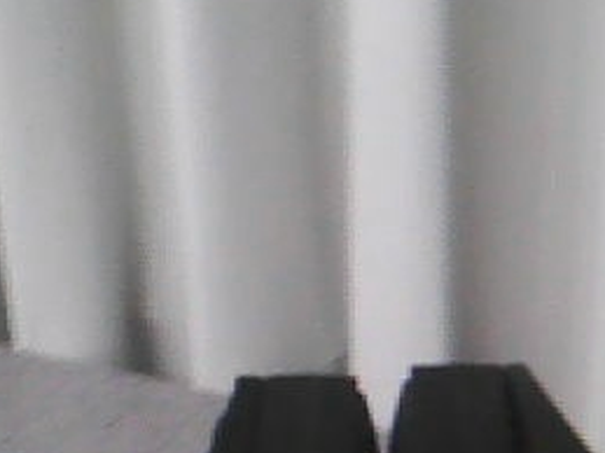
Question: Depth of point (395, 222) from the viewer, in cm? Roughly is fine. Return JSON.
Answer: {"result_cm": 68}

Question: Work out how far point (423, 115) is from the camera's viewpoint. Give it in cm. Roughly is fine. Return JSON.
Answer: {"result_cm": 63}

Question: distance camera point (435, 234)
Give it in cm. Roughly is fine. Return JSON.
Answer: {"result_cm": 66}

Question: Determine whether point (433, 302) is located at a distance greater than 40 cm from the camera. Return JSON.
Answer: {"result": true}

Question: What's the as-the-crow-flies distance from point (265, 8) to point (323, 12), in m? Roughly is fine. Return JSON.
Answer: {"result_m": 0.03}

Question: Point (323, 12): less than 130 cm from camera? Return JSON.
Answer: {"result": true}

